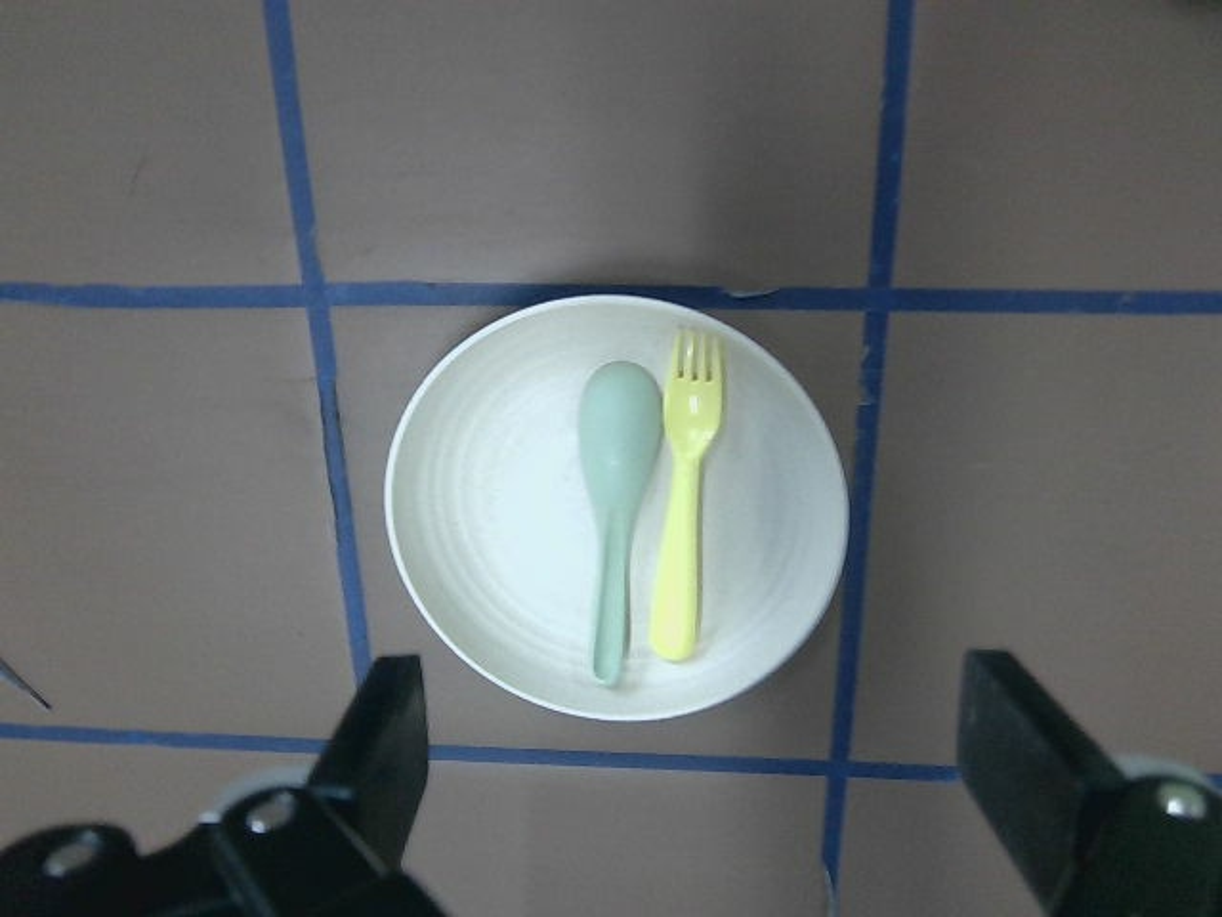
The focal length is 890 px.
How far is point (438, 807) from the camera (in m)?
0.478
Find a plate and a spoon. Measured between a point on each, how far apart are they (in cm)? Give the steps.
Plate: at (489, 524), depth ~ 41.9 cm
Spoon: at (621, 402), depth ~ 38.5 cm
Difference in the image plane ~ 8.3 cm
Depth difference = 41.9 - 38.5 = 3.4 cm
Distance = sqrt(difference in the image plane**2 + depth difference**2) = sqrt(8.3**2 + 3.4**2) = 9.0 cm
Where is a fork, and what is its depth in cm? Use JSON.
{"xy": [697, 363], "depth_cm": 37.7}
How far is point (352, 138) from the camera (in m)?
0.364
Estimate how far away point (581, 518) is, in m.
0.415
